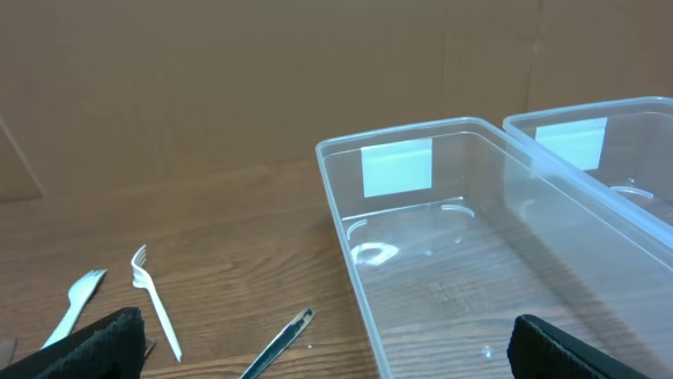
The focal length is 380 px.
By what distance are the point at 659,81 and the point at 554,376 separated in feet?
2.549

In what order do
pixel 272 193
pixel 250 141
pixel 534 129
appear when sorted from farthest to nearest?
pixel 250 141 > pixel 272 193 > pixel 534 129

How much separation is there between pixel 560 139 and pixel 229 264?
1.275 feet

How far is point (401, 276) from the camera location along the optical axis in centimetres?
35.2

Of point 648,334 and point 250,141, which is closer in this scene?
point 648,334

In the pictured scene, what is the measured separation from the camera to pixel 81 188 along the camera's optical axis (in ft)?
1.982

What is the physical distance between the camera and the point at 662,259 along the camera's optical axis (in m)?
0.221

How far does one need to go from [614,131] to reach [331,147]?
31.9cm

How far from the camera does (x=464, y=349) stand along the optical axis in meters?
0.278

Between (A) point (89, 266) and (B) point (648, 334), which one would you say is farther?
(A) point (89, 266)

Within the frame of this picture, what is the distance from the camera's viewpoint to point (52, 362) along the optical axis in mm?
64

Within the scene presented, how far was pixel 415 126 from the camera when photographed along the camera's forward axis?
41.3 cm

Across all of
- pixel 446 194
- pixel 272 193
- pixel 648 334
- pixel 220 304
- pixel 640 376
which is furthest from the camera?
pixel 272 193

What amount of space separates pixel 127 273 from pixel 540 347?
16.67 inches

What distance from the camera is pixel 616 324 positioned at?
11.14 inches

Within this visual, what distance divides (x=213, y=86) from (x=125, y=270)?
28.7 cm

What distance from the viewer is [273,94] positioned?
1.863ft

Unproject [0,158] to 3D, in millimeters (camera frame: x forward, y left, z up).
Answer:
(567, 520, 47)

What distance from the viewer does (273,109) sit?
1.899 feet

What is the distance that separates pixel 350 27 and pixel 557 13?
1.023 feet

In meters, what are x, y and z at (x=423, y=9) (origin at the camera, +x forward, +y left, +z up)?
(0.537, -0.124, 0.256)

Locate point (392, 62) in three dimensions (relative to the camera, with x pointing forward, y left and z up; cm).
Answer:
(56.7, -8.4, 19.0)
